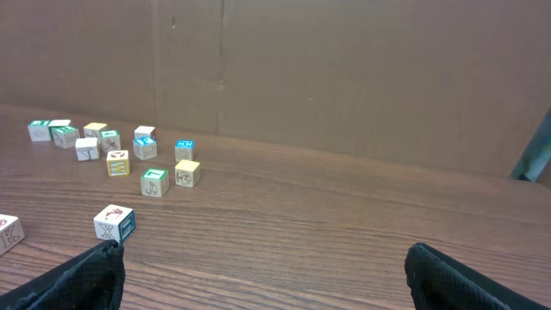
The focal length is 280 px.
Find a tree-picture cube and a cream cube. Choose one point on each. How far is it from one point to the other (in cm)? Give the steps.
Tree-picture cube: at (186, 170), depth: about 43.2 cm
Cream cube: at (65, 133), depth: about 49.6 cm
Difference in the image plane: about 24.6 cm
Depth difference = 49.6 - 43.2 = 6.4 cm
Total distance = sqrt(difference in the image plane^2 + depth difference^2) = sqrt(24.6^2 + 6.4^2) = 25.4 cm
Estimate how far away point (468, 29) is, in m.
0.508
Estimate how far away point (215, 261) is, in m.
0.320
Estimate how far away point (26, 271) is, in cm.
27.9
